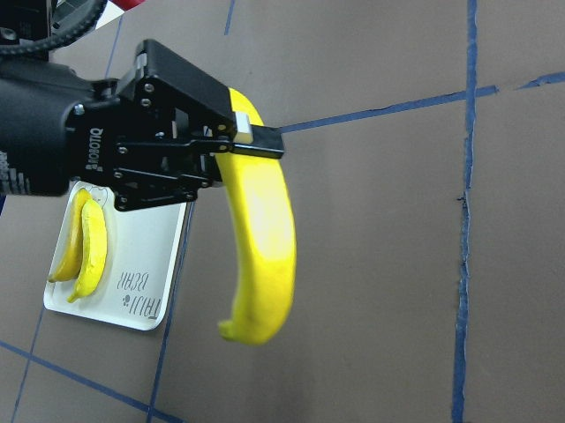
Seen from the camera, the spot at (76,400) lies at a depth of 67 cm.
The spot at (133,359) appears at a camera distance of 61 cm.
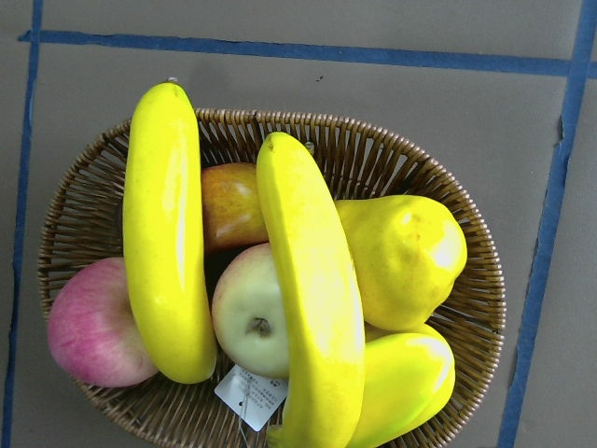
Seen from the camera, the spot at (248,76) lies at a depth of 31 cm.
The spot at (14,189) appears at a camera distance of 37 cm.
